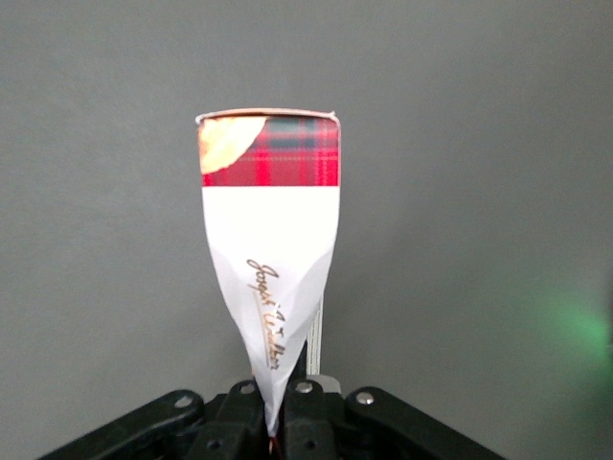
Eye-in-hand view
Calculate the distance from the surface at (281, 175) to the surface at (269, 364). (in inches) No need to be exact. Answer: Somewhere around 2 inches.
From the camera's point of view, is the surface at (281, 175) or the surface at (345, 111) farther away? Answer: The farther one is the surface at (345, 111).
What's the spatial distance between the box at (270, 240) and the surface at (345, 111), in inches? No need to be exact. Answer: Somewhere around 11 inches.
Tell me how far into the scene the surface at (467, 357) sits, measured from the camera. (in inches) No need to be exact. Answer: Somewhere near 16 inches.
Need depth of the box at (270, 240) from the camera. (in inches) No need to be exact. Answer: About 4 inches from the camera.
How far is the surface at (583, 204) away from the surface at (347, 181), in inches? No need to be exact. Answer: Straight line: 12 inches.
From this vantage point, how far off is the surface at (465, 447), in inches? No need to be exact. Answer: It's about 3 inches away.
